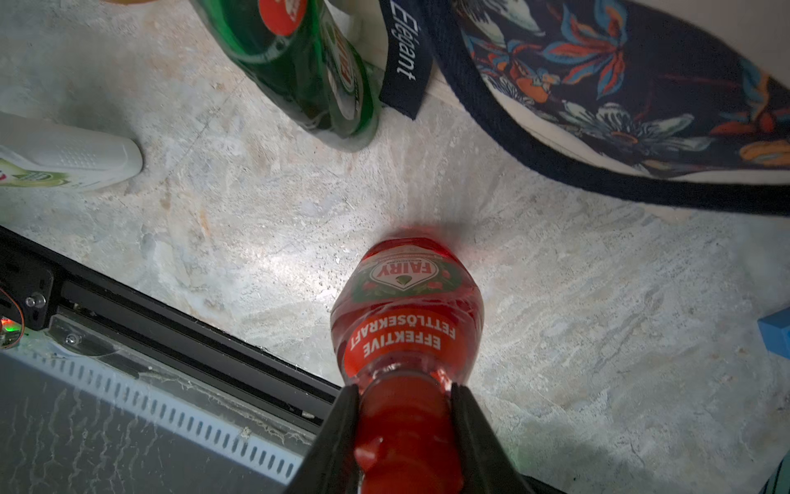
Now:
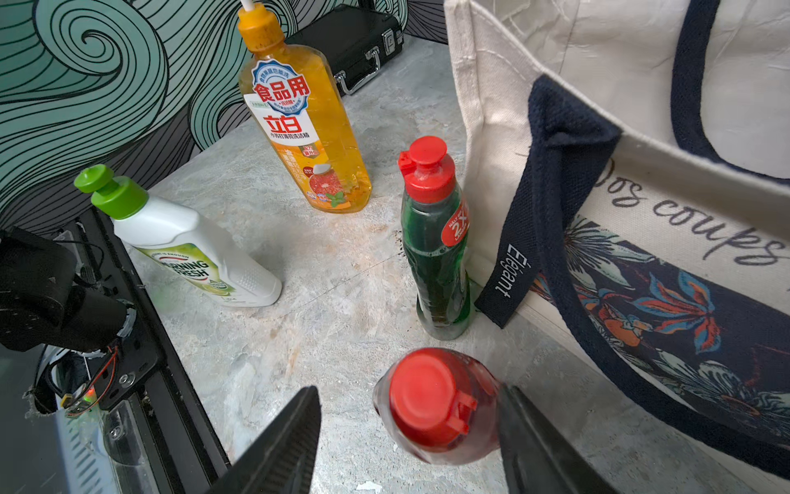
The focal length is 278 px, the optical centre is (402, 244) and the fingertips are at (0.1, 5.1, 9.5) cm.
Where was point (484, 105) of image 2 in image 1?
out of view
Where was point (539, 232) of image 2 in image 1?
out of view
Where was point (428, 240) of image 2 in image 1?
[254, 31]
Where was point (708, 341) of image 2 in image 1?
[611, 82]
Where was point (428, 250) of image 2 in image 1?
[261, 50]
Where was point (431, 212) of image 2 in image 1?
out of view
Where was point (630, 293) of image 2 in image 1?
[539, 41]
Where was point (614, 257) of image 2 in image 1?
out of view
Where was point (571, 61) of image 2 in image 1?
out of view
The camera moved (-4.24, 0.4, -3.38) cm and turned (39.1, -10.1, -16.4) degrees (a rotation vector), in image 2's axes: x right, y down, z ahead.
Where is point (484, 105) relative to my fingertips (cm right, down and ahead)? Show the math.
Same point in image 1: out of view, so can't triangulate
Depth by eye: about 17.1 cm
Right of the camera: about 5.1 cm
Down from the camera: about -8.0 cm
Offset = (right, down, depth) - fingertips = (5.1, -8.0, 17.1) - (0.1, 5.1, 9.5) = (5.0, -13.1, 7.6) cm
Is that point where the fingertips would close? no
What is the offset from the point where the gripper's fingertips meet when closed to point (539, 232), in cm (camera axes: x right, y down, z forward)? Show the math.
Same point in image 1: out of view, so can't triangulate
Depth by eye: about 15.1 cm
Right of the camera = (x - centre x) * depth / focal length = (539 - 402) * 15.1 / 278 = 7.4 cm
Down from the camera = (y - centre y) * depth / focal length = (232 - 244) * 15.1 / 278 = -0.7 cm
Offset = (right, down, depth) - fingertips = (7.4, -0.7, 15.1) - (0.1, 5.1, 9.5) = (7.3, -5.8, 5.6) cm
Is that point where the fingertips would close? no
